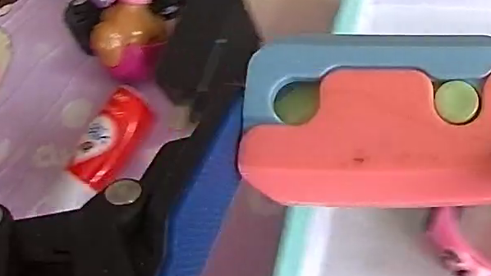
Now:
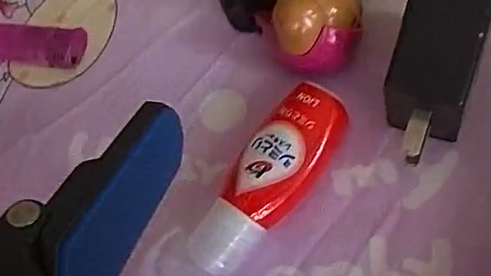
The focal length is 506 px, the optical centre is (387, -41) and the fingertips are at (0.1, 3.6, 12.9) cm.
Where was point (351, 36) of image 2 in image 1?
[151, 49]
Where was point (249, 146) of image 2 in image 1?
[83, 133]
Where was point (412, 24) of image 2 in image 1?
[174, 36]
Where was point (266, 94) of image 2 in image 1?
[102, 98]
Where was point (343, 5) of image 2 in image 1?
[145, 28]
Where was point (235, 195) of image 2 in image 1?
[73, 166]
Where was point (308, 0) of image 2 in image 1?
[113, 26]
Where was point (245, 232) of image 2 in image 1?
[80, 191]
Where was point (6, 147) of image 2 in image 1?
out of view
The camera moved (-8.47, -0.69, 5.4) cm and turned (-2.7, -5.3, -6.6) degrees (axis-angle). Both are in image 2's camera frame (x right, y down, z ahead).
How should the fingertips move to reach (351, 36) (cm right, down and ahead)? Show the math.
Match in image 1: (151, 49)
Lens distortion: too large to triangulate
Depth by eye ≈ 18.2 cm
Right of the camera = (x − centre x) × depth ÷ focal length = (351 − 387) × 18.2 ÷ 506 = -1.3 cm
Down from the camera = (y − centre y) × depth ÷ focal length = (36 − (-41)) × 18.2 ÷ 506 = 2.8 cm
Offset = (right, down, depth) − fingertips = (-1.3, 2.8, 18.2) − (0.1, 3.6, 12.9) = (-1.4, -0.8, 5.3) cm
Between the fingers? no
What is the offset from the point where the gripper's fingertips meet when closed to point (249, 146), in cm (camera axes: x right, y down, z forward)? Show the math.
Match in image 1: (83, 133)
Lens distortion: too large to triangulate
Depth by eye ≈ 15.6 cm
Right of the camera ≈ -4.6 cm
Down from the camera ≈ 6.2 cm
Offset = (right, down, depth) − fingertips = (-4.6, 6.2, 15.6) − (0.1, 3.6, 12.9) = (-4.7, 2.6, 2.7) cm
Between the fingers? no
